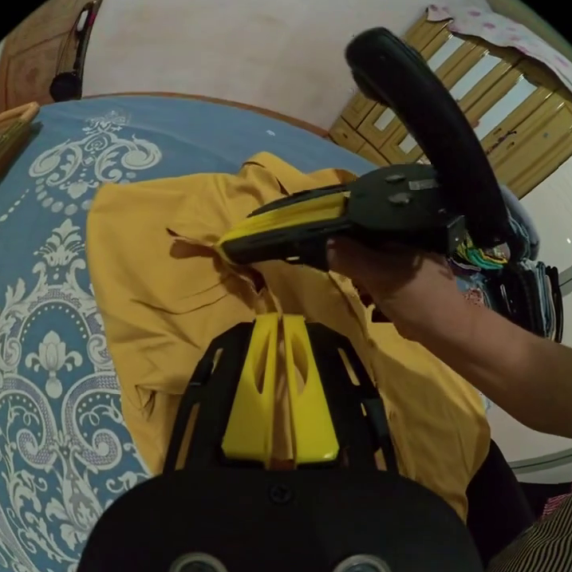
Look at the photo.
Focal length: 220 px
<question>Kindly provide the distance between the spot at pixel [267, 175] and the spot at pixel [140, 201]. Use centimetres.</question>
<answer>22.3 cm</answer>
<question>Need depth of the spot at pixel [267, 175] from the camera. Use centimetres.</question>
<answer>39.3 cm</answer>
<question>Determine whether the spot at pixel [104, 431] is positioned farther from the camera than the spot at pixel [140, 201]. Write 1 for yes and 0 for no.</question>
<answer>0</answer>
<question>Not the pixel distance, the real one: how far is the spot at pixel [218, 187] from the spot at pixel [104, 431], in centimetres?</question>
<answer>38.5 cm</answer>
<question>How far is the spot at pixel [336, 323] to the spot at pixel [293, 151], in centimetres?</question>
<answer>54.4 cm</answer>
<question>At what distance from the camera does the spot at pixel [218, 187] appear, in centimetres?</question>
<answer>36.3 cm</answer>
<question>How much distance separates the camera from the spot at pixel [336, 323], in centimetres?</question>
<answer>32.8 cm</answer>
